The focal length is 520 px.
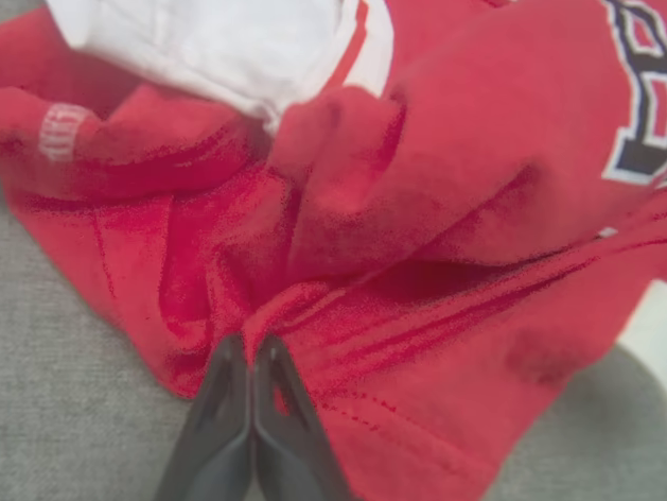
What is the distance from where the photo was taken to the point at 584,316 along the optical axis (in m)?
0.119

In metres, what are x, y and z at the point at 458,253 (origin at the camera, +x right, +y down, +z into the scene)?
(0.026, 0.001, 0.113)

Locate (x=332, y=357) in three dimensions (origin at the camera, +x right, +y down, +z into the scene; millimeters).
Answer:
(0, 23, 111)

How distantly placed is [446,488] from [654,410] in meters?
0.076

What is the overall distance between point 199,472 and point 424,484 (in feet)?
0.191

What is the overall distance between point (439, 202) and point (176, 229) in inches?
2.42

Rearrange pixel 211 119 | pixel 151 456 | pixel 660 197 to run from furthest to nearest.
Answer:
pixel 660 197 → pixel 211 119 → pixel 151 456

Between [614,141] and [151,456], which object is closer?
[151,456]

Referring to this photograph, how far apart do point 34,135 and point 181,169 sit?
0.103ft

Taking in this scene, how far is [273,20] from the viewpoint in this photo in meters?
0.151

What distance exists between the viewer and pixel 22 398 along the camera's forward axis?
0.315ft

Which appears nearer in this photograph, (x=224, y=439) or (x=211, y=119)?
(x=224, y=439)

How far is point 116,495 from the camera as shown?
93mm

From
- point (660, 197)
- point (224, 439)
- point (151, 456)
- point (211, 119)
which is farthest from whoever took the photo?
point (660, 197)

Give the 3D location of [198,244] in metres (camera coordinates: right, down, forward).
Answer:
(-0.032, -0.001, 0.122)

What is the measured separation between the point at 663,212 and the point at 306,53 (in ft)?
0.363

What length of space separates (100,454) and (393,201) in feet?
0.249

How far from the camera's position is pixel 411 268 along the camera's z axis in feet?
0.411

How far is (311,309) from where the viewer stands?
114 mm

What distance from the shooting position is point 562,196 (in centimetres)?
10.9

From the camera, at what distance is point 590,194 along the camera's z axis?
0.383 ft

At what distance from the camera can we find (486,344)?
0.119 m

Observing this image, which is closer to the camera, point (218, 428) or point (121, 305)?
point (218, 428)
